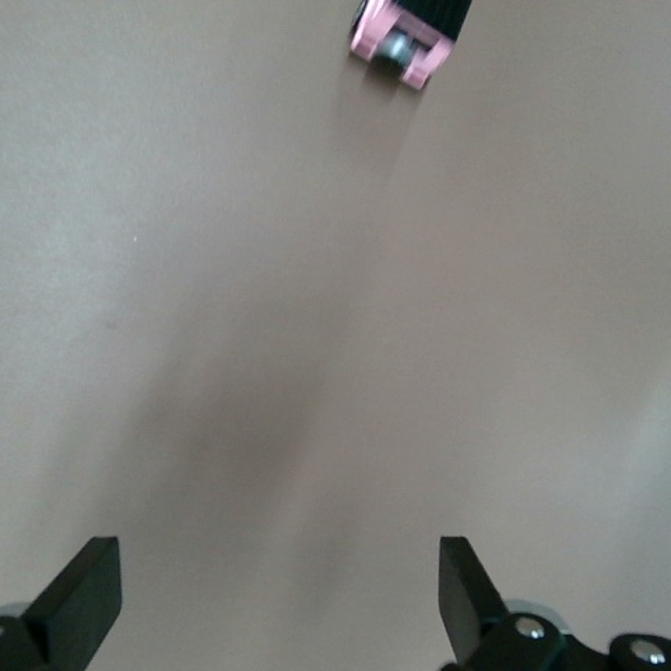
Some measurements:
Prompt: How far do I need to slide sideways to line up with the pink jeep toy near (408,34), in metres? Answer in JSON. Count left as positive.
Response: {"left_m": -0.061}

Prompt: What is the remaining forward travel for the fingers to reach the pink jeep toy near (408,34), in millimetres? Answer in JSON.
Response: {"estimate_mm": 146}

